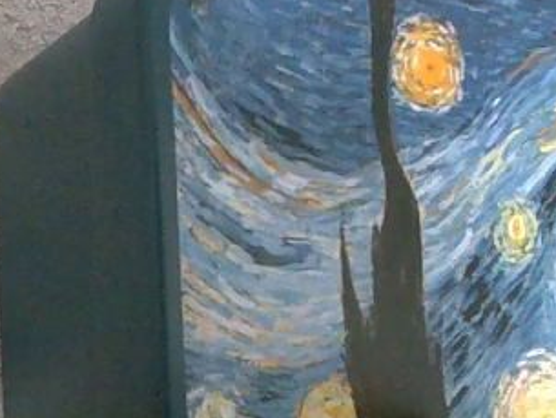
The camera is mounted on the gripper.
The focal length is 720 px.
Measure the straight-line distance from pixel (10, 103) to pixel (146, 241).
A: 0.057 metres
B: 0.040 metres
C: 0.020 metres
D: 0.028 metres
A: 0.057 metres

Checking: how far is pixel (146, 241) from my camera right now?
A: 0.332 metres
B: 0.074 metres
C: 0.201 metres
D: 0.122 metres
B: 0.074 metres

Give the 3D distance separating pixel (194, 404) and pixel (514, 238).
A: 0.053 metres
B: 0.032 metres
A: 0.053 metres

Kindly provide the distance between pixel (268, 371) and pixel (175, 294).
0.015 metres

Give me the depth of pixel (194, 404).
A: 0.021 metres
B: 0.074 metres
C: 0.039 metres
B: 0.074 metres

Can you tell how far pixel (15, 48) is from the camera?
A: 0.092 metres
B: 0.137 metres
B: 0.137 metres

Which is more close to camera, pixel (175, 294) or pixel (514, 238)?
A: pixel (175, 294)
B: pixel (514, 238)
A: pixel (175, 294)

